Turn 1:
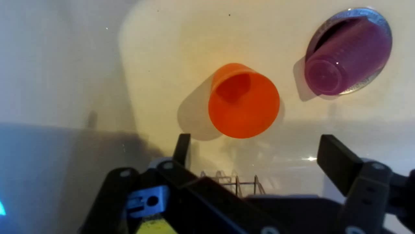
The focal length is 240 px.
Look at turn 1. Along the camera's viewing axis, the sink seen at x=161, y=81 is 12.8 inches out.
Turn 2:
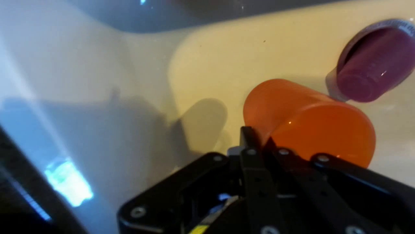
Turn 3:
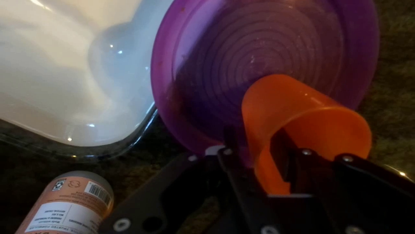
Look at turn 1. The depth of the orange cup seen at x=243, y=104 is 11.7 inches.
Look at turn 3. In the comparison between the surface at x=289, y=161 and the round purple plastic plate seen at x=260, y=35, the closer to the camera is the surface at x=289, y=161.
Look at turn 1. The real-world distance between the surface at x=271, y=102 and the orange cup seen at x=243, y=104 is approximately 1.7 inches.
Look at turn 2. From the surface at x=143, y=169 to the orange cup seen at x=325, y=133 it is 13.5 inches.
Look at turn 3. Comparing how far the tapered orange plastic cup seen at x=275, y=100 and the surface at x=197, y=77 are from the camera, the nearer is the tapered orange plastic cup seen at x=275, y=100.
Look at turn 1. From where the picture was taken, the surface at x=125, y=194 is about 3.7 inches away.
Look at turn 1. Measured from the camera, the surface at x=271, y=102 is 10.2 inches away.
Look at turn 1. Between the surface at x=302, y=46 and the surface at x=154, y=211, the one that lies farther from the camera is the surface at x=302, y=46.
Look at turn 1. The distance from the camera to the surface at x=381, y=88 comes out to 13.0 inches.
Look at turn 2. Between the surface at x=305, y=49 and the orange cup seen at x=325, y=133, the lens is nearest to the orange cup seen at x=325, y=133.
